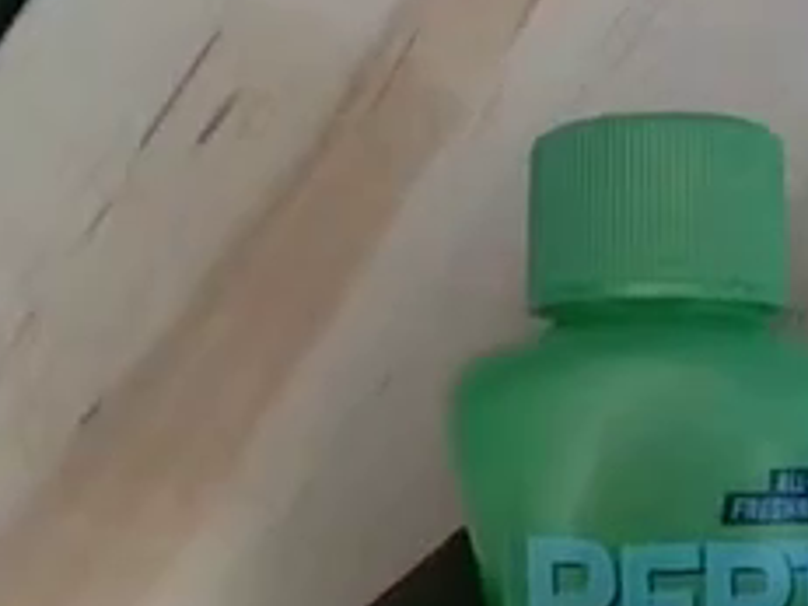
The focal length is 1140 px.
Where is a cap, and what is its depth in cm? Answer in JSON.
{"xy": [659, 183], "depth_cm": 8.5}
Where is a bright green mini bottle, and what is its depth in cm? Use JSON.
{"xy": [666, 429], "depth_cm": 8.1}
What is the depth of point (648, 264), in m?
0.085
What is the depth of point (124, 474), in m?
0.115
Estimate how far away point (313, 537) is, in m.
0.112
